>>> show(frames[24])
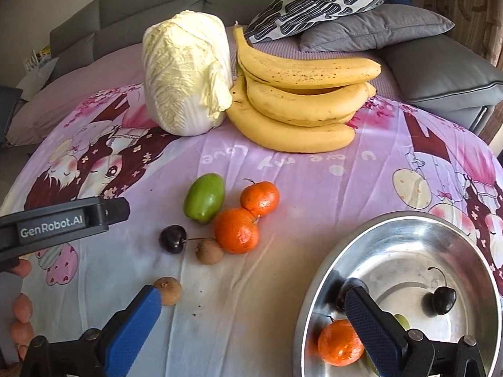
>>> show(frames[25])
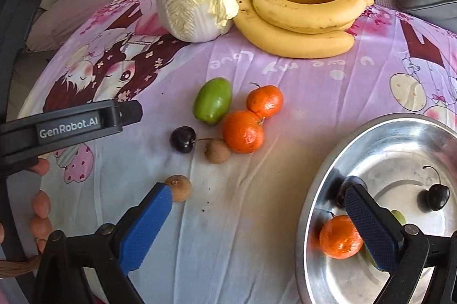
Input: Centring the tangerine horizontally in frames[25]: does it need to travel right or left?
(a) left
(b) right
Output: a
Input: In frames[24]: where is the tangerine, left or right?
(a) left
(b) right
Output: b
